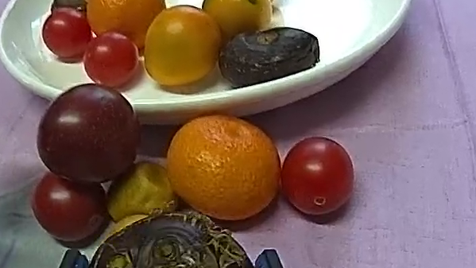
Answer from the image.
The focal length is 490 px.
Prompt: After a horizontal mirror of the image, is the red tomato at pixel [318, 173] found to the left or right of the yellow-green fruit at pixel [141, 192]?
Response: left

Prompt: If a line-scan sensor read this frame column by column starting from the left edge, which would it capture first, the red tomato at pixel [318, 173] or the yellow-green fruit at pixel [141, 192]?
Response: the yellow-green fruit

